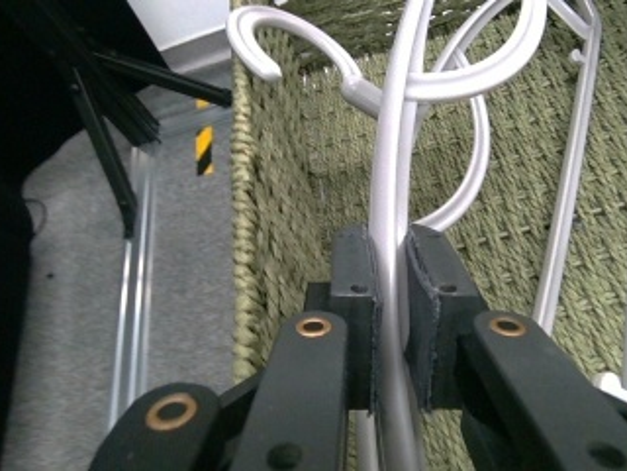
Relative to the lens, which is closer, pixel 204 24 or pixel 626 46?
pixel 626 46

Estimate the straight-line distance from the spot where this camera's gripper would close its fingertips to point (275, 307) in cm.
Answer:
4.3

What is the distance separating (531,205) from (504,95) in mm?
87

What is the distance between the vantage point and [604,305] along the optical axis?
193 millimetres

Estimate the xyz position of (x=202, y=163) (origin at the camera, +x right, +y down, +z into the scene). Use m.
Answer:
(-0.308, -0.201, 1.221)

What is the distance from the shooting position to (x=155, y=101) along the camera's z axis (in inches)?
53.38

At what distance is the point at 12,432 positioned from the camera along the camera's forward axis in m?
0.96

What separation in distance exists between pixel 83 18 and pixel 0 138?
402 millimetres

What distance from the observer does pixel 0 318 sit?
3.456 feet

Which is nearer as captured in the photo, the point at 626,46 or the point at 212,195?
the point at 626,46

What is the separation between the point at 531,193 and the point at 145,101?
1.32 meters

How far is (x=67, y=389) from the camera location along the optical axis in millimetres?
981

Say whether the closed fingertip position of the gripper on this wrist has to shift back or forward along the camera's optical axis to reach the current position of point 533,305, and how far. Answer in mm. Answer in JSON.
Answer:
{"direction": "forward", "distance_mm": 91}

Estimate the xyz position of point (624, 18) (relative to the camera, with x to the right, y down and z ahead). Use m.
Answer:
(0.211, -0.147, 0.272)

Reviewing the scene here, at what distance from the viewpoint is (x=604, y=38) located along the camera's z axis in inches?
10.58

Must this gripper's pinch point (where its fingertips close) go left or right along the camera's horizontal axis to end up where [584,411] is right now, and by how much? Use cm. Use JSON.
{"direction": "right", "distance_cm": 1.7}

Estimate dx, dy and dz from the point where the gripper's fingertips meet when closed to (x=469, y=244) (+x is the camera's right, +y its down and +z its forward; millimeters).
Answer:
(68, -3, 116)

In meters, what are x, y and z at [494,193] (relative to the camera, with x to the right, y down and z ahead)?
(0.105, -0.024, 0.239)

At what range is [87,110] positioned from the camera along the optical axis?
1.11 meters

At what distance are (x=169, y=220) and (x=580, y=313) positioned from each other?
42.44 inches

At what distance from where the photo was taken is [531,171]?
23.8cm

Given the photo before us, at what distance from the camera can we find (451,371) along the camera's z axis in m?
0.08

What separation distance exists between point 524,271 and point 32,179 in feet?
5.09

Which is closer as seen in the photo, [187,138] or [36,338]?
[36,338]

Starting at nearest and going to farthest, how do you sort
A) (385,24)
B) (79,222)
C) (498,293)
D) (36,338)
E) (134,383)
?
(498,293) → (385,24) → (134,383) → (36,338) → (79,222)

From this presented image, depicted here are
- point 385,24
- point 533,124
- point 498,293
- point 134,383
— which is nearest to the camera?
point 498,293

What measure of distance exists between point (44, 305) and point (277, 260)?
1193 mm
